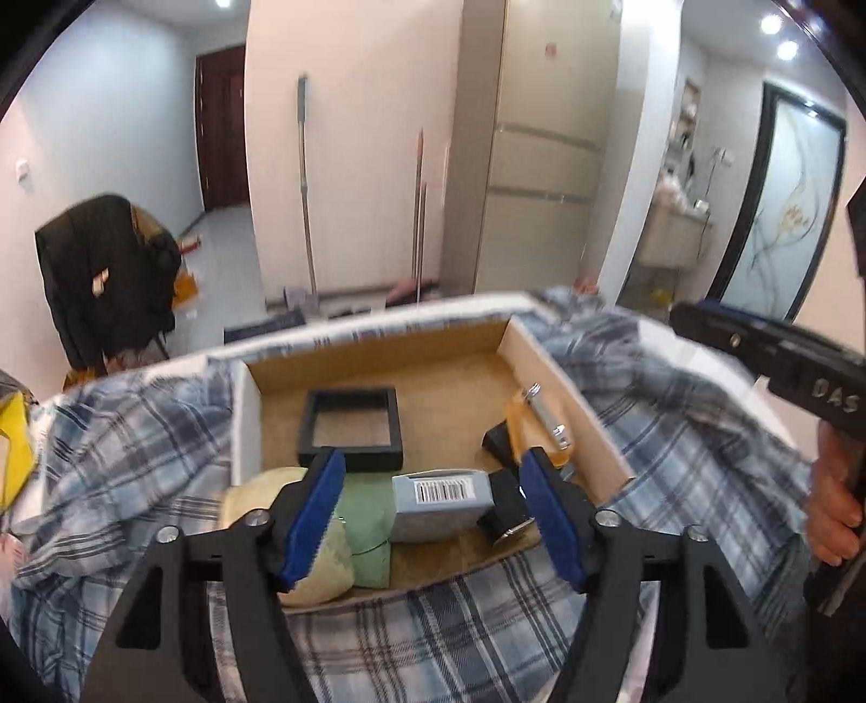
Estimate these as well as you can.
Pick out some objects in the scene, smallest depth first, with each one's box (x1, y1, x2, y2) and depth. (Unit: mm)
cardboard box: [390, 469, 494, 545]; 142 mm
green pouch: [336, 473, 393, 588]; 195 mm
black small box: [297, 388, 403, 472]; 203 mm
cardboard box: [232, 319, 633, 607]; 290 mm

